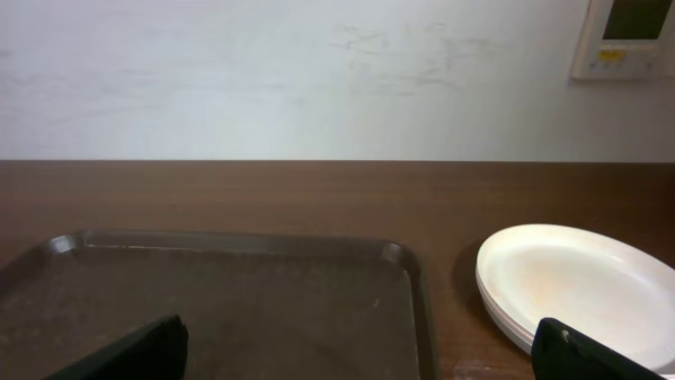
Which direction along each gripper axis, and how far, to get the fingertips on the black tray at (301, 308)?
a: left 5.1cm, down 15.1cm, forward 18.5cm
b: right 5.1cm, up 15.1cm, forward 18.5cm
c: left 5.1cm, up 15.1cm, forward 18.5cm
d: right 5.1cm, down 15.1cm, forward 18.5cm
a
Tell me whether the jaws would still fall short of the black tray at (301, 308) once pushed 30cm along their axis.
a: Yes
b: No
b
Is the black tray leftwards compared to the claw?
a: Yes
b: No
a
